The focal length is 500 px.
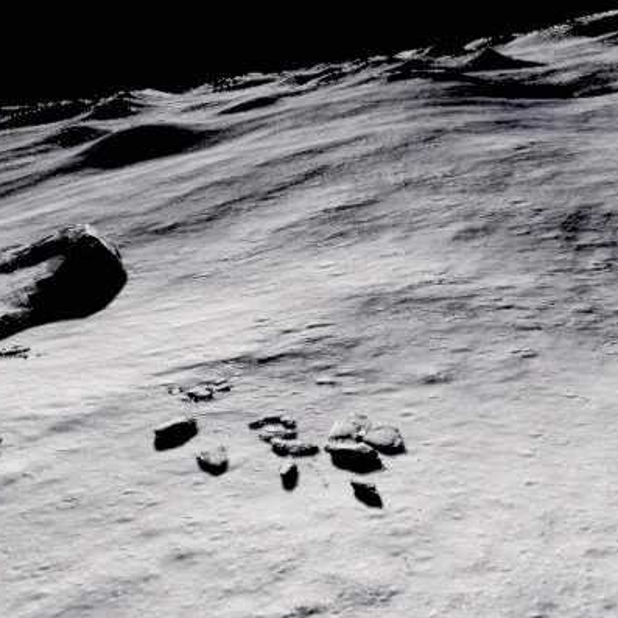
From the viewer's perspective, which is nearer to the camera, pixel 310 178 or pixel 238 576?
pixel 238 576

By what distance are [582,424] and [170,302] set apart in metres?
27.6

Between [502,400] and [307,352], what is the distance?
8.56 meters

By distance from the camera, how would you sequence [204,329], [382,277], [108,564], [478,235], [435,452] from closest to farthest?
[108,564] → [435,452] → [204,329] → [382,277] → [478,235]

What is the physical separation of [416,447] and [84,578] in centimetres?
862

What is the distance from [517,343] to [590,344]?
2.91m

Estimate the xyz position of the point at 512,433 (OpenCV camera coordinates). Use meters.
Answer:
(6.07, 3.66, 14.71)

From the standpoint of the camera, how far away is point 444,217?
43337 mm

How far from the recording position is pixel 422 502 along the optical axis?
38.7 ft

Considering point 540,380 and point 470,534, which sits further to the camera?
point 540,380

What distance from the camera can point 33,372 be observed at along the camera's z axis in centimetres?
2314

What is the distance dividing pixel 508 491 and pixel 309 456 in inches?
206

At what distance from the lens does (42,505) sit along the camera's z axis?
41.5 ft

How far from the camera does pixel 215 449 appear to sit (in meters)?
14.5

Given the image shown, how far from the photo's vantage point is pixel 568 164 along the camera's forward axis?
51.0 meters

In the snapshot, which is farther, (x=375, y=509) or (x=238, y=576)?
(x=375, y=509)

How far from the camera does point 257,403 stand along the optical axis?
17.9 m

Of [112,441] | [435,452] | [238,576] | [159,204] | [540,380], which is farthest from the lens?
[159,204]

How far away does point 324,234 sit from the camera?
4649 centimetres

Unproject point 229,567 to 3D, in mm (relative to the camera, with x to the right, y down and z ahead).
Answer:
(-1528, 5022, 10087)

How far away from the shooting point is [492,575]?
9.45 meters

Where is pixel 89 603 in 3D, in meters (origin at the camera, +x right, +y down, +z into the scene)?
(-3.97, 5.32, 9.53)

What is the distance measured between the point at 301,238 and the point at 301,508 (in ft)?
121
